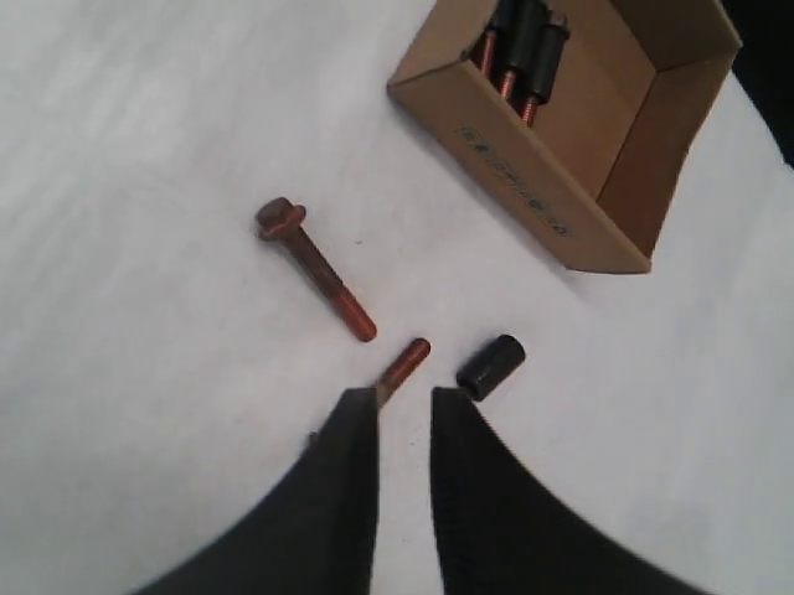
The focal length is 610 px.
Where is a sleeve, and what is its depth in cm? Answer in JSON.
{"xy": [489, 366], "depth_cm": 28.1}
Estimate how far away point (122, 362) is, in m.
0.20
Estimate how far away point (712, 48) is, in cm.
33.9
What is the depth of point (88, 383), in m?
0.20
